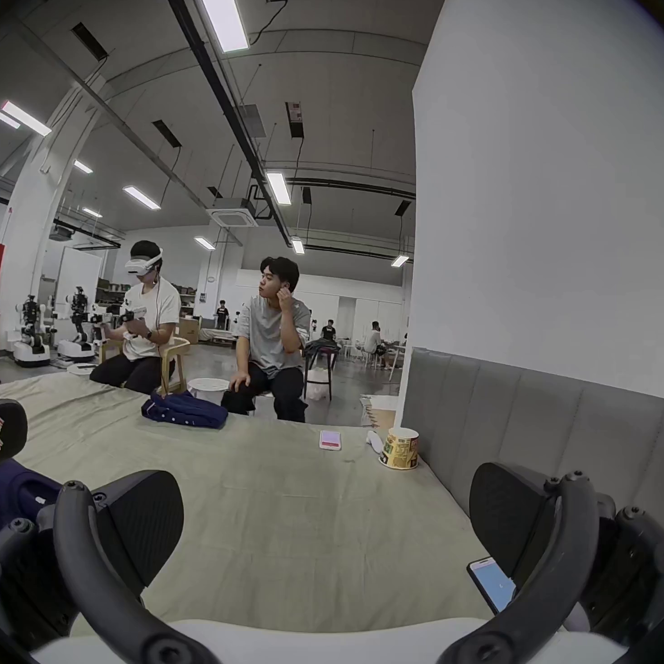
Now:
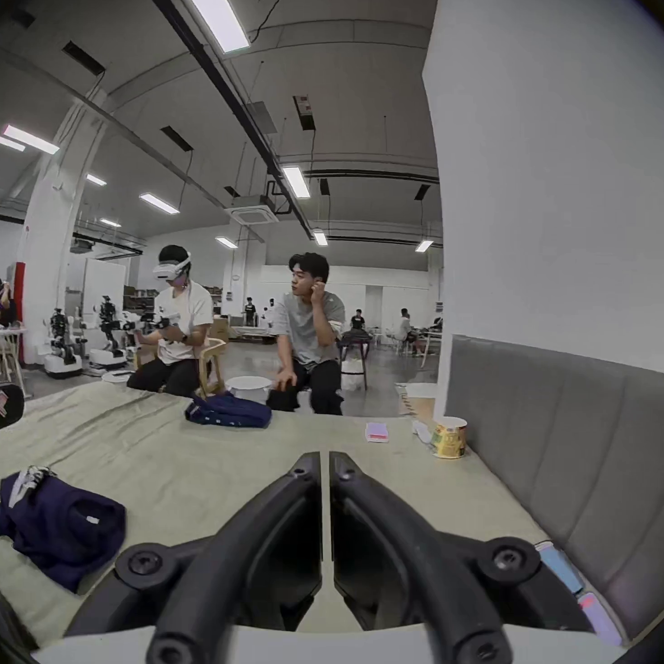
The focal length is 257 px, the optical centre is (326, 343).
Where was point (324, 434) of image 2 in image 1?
[278, 438]
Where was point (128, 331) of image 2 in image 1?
[95, 323]
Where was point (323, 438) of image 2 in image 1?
[276, 443]
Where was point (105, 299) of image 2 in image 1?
[78, 290]
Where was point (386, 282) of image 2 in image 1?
[360, 295]
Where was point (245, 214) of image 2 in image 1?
[225, 216]
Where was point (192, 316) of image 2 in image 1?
[159, 313]
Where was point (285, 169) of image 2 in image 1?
[269, 174]
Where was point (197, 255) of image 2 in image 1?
[172, 253]
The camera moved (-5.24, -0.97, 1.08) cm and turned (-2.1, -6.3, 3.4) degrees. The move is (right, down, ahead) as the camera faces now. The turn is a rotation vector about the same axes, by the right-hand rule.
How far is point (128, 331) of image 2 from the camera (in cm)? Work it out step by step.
Same point in image 1: (95, 323)
Lens distortion: too large to triangulate
Estimated depth ≈ 110.8 cm
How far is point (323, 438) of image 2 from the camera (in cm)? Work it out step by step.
Same point in image 1: (276, 443)
Lens distortion: too large to triangulate
Estimated depth ≈ 85.2 cm
